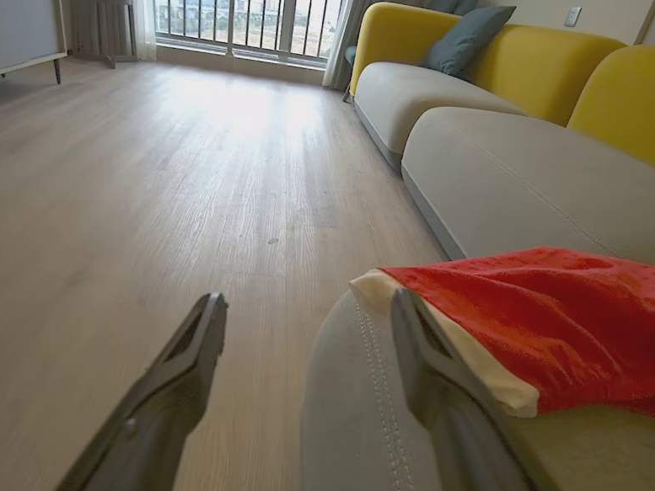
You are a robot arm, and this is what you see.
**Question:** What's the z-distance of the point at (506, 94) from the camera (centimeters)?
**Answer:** About 192.4 cm

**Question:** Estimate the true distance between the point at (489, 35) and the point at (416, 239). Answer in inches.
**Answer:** About 58.9 in

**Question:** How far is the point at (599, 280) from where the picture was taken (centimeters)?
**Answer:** About 31.7 cm

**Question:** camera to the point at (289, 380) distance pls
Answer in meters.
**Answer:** About 0.763 m

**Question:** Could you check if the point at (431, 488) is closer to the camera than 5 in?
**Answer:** No

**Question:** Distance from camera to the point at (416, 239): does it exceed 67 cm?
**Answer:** Yes

